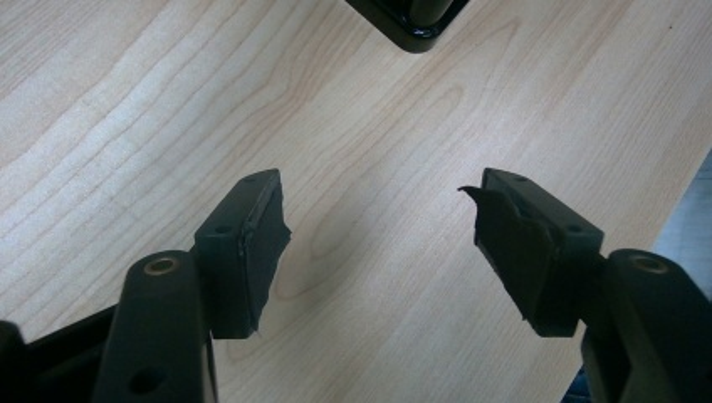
Does the camera see the spot at pixel (563,188) at a greater distance than the spot at pixel (108,78)?
yes
the spot at pixel (66,212) further than 10 cm from cam
yes
Depth estimate for the spot at pixel (497,365), please. Measure in centimeters. Number only.
16.2
From the camera's point of view, is the spot at pixel (538,84) or the spot at pixel (308,237) farther away?
spot at pixel (538,84)
Depth of the spot at pixel (465,244) from the viewer (centimeters)? Number only.
16.5
In the actual world, the spot at pixel (108,78) is how far from the spot at pixel (497,365) (centimeters)? Number only.
20.6
From the spot at pixel (563,188), how far is the spot at pixel (538,84) (centimeters)? Number only.
5.3
